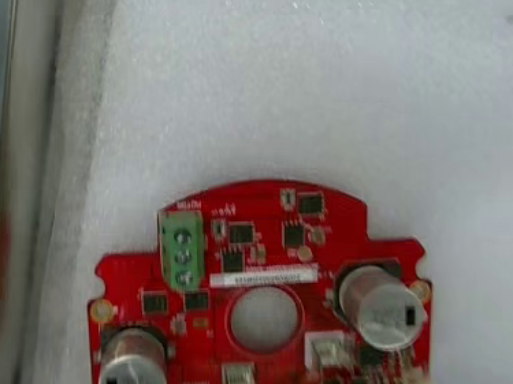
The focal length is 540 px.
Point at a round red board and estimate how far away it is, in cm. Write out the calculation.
Pixel: (277, 261)
Edge pixels: (89, 343), (430, 343)
Apparent size = 430 - 89 = 341 px
Real size ≈ 9.2 cm
Distance = focal length × real size / apparent size = 540 × 9.2 / 341 = 14.6 cm
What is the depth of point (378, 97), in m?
0.134
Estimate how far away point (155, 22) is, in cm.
12.5
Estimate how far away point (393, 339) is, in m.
0.128
